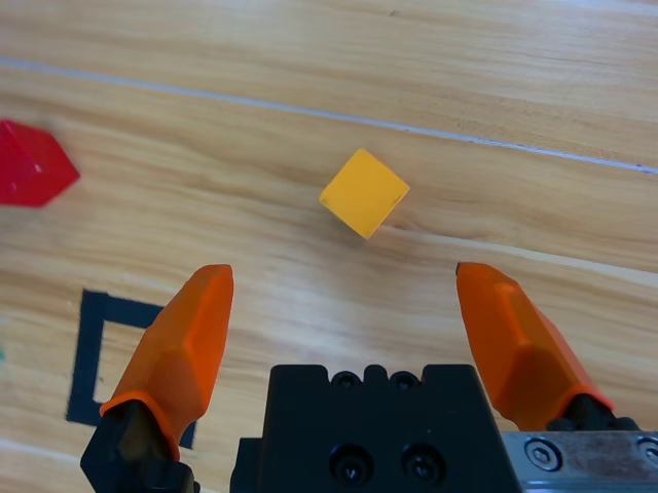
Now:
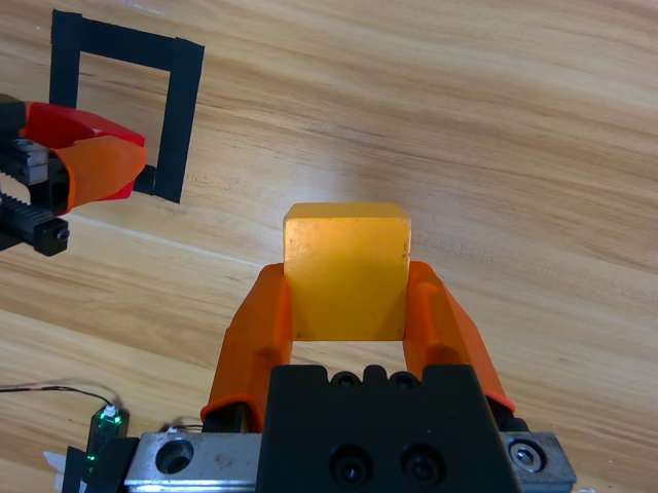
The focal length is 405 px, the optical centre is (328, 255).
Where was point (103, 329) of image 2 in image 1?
out of view
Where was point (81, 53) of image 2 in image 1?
[106, 323]
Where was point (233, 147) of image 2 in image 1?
[241, 400]
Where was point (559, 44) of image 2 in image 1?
hidden
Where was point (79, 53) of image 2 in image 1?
[104, 323]
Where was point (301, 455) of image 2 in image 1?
on the gripper
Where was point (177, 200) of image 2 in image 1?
[189, 447]
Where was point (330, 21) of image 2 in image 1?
[322, 297]
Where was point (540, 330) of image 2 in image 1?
out of view
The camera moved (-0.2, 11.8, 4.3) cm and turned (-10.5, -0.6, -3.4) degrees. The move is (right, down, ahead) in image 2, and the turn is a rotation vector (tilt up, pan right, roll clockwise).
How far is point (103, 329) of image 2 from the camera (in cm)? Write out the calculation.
Same point in image 1: out of view, so can't triangulate
Depth ~ 30.7 cm
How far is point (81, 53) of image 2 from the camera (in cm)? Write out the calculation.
Same point in image 1: (106, 323)
Lens distortion: small
With the camera's turn undone = (106, 323) rotated by (10.5, 0.6, 3.4) degrees = (112, 235)
Shift in y = 235 - 53 = 182 px
Pixels from centre = 235 - 255 = -20 px
Depth = (focal length * move down - pixels from centre * move ahead) / shift = (405 * 11.8 - (-20) * 4.3) / 182 = (4779 - (-86)) / 182 = 4865 / 182 = 26.7 cm
